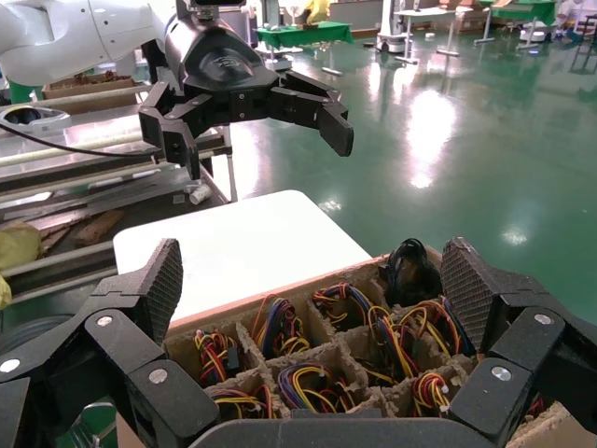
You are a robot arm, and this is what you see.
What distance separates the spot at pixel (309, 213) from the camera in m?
1.13 metres.
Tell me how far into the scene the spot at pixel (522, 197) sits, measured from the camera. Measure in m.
2.53 metres.
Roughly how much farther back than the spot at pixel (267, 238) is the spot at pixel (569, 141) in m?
2.16 metres.
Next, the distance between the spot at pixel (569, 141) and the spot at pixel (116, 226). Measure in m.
3.29 metres.
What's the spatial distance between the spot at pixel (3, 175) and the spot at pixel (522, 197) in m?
2.63 metres.
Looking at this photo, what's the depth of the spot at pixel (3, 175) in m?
1.16 metres.
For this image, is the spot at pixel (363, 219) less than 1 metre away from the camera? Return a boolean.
False
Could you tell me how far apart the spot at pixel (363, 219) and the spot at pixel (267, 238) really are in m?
1.43 metres.
